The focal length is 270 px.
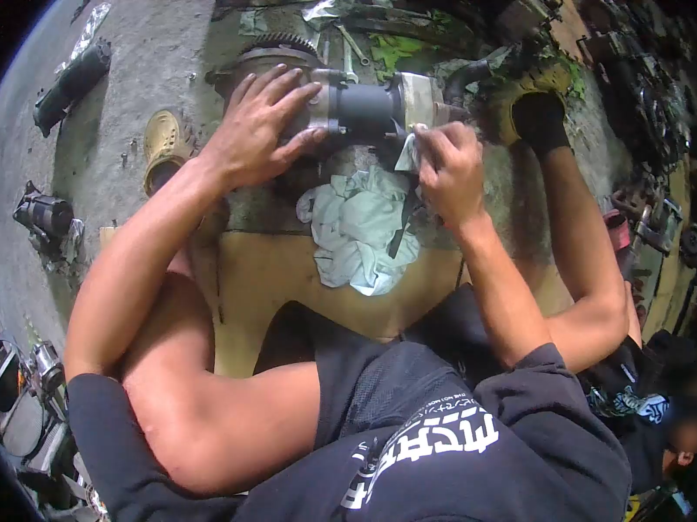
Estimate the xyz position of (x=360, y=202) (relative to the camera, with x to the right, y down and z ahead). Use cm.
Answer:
(1.9, -9.6, 43.4)

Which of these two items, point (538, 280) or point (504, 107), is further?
point (538, 280)

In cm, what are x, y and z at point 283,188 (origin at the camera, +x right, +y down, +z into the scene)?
(-11.6, -13.0, 45.9)

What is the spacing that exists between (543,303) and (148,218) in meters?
0.756

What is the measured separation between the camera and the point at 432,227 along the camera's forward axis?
47.8 cm

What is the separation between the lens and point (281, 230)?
0.474 meters

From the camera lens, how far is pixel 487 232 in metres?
0.296

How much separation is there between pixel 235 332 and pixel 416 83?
56.9 centimetres

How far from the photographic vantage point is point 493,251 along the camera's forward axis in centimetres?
29.1

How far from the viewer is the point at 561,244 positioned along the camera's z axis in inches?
13.62

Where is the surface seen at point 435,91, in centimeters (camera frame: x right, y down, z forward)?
(12.0, -24.6, 31.4)

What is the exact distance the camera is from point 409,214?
1.503ft

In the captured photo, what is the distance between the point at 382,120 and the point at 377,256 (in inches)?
9.01

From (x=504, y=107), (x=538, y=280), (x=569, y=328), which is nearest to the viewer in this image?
(x=569, y=328)

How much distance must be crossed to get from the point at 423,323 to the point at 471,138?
13.85 inches

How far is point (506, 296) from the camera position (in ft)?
0.931

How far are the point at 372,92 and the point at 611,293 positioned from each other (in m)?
0.494

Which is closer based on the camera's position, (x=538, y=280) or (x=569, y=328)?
(x=569, y=328)

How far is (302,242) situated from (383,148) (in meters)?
0.217

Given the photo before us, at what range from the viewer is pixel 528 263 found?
515mm

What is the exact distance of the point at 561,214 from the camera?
0.335m

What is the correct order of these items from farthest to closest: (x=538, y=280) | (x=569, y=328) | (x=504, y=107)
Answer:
(x=538, y=280), (x=504, y=107), (x=569, y=328)
